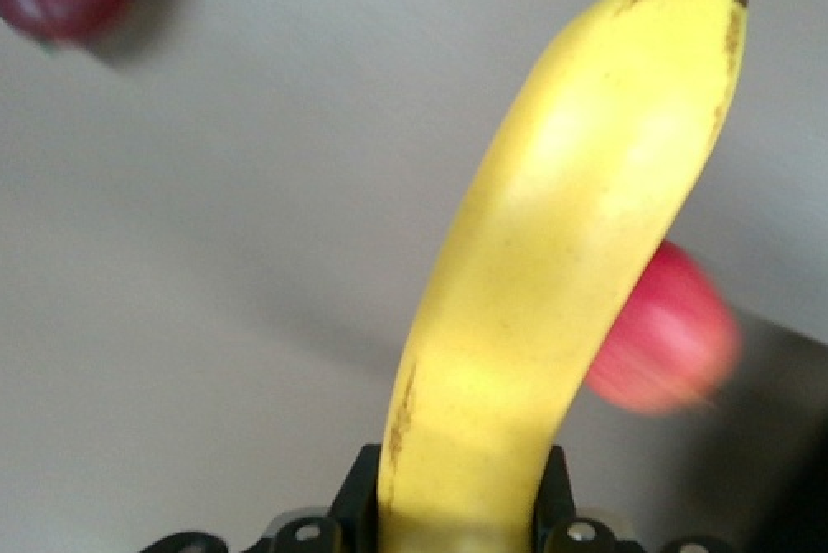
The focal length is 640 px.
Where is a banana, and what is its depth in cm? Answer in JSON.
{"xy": [591, 164], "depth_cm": 10.6}
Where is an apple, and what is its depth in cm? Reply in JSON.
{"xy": [672, 344], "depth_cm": 26.6}
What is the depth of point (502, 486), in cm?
12.5
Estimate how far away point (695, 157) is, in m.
0.11
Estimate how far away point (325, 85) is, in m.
0.32
